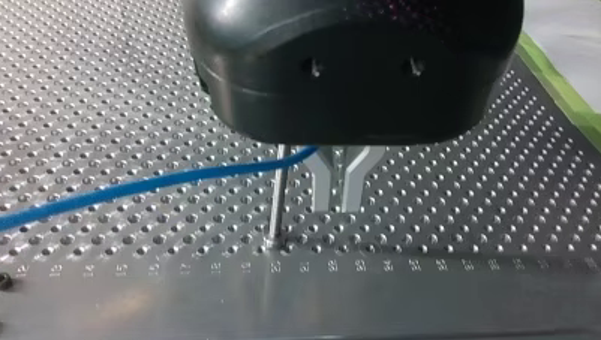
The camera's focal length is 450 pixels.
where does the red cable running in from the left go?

the cable is actually blue, and it runs in behind the black gripper body.

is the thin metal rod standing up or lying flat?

standing upright

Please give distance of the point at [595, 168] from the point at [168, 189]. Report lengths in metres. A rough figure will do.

~0.39 m

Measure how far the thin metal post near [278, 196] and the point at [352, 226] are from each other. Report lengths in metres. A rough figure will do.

Best guess: 0.08 m.

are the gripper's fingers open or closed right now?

nearly closed

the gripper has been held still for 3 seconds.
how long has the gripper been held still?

it's been held still for 3 seconds.

